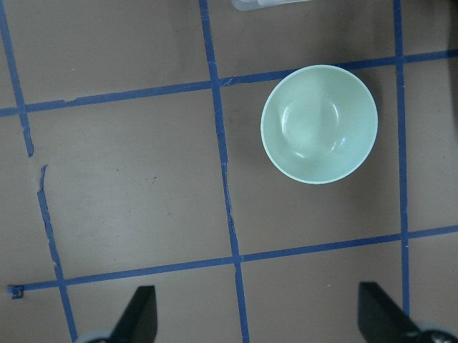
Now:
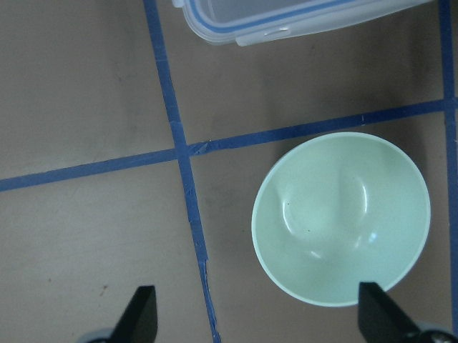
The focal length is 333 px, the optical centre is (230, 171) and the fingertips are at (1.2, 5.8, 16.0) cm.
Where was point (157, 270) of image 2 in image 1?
[192, 167]
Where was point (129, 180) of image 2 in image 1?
[178, 101]
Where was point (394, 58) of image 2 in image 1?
[362, 26]
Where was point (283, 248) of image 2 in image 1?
[281, 152]
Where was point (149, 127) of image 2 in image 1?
[194, 65]
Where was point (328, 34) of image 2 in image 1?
[317, 6]
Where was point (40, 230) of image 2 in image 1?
[113, 133]
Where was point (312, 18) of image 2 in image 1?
out of view
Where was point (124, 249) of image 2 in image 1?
[170, 150]
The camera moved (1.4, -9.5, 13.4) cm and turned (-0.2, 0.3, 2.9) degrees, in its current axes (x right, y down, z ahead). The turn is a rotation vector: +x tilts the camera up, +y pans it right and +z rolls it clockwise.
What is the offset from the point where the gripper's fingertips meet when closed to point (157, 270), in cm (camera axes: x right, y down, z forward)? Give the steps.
Match in image 1: (192, 167)
Lens distortion: small
Corrected for the turn = (192, 167) rotated by (0.2, -0.3, -2.9) degrees = (190, 168)
Parallax in y = 168 - 270 = -102 px
Pixels from centre = 168 - 171 = -3 px
Depth = (focal length * move down - pixels from centre * move ahead) / parallax = (333 * (-9.5) - (-3) * 13.4) / (-102) = (-3163.5 - (-40.2)) / (-102) = -3123.3 / (-102) = 30.6 cm
Right of the camera = (x - centre x) * depth / focal length = (157 - 230) * 30.6 / 333 = -6.7 cm
Down from the camera = (y - centre y) * depth / focal length = (270 - 171) * 30.6 / 333 = 9.1 cm
From the fingertips = (right, down, depth) - fingertips = (-6.7, 9.1, 30.6) - (1.2, 5.8, 16.0) = (-7.9, 3.3, 14.6) cm
Is that point where the fingertips would close? no
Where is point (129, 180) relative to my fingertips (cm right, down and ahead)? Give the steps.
Match in image 1: (178, 101)
Lens distortion: small
Corrected for the turn = (178, 101) rotated by (0.2, -0.3, -2.9) degrees = (173, 102)
Parallax in y = 102 - 180 = -78 px
Pixels from centre = 102 - 171 = -69 px
Depth = (focal length * move down - pixels from centre * move ahead) / parallax = (333 * (-9.5) - (-69) * 13.4) / (-78) = (-3163.5 - (-924.6)) / (-78) = -2238.9 / (-78) = 28.7 cm
Right of the camera = (x - centre x) * depth / focal length = (129 - 230) * 28.7 / 333 = -8.7 cm
Down from the camera = (y - centre y) * depth / focal length = (180 - 171) * 28.7 / 333 = 0.8 cm
From the fingertips = (right, down, depth) - fingertips = (-8.7, 0.8, 28.7) - (1.2, 5.8, 16.0) = (-9.9, -5.0, 12.7) cm
Is that point where the fingertips would close? no
